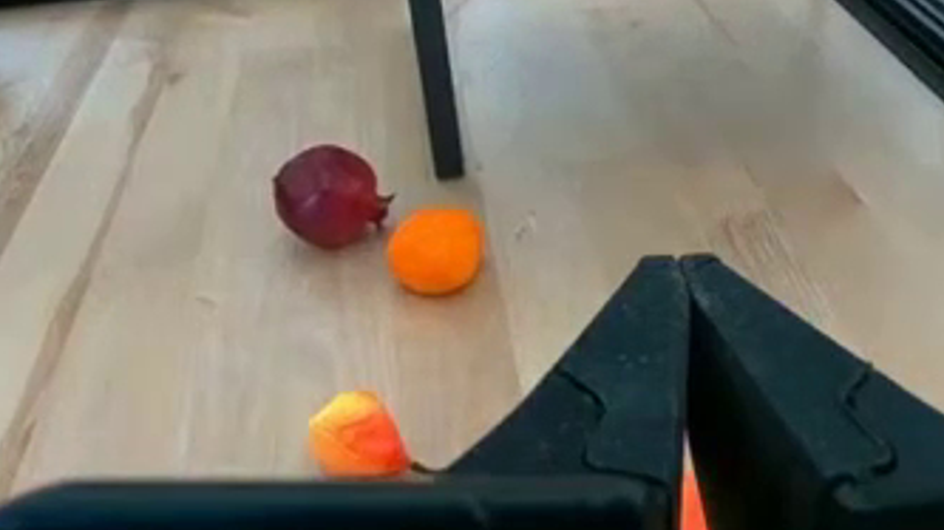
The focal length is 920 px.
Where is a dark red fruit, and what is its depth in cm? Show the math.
Location: (333, 202)
Endpoints: (299, 153), (357, 240)
Apparent size = √((357 − 299)² + (240 − 153)²) = 105 px
Real size ≈ 4.9 cm
Depth = focal length × real size ÷ apparent size = 920 × 4.9 ÷ 105 = 42.9 cm
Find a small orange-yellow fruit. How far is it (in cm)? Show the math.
Location: (358, 443)
Endpoints: (310, 433), (398, 433)
Apparent size = 398 − 310 = 88 px
Real size ≈ 3.0 cm
Depth = focal length × real size ÷ apparent size = 920 × 3.0 ÷ 88 = 31.4 cm
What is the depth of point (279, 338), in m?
0.390
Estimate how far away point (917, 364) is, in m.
0.371
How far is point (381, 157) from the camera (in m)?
0.509
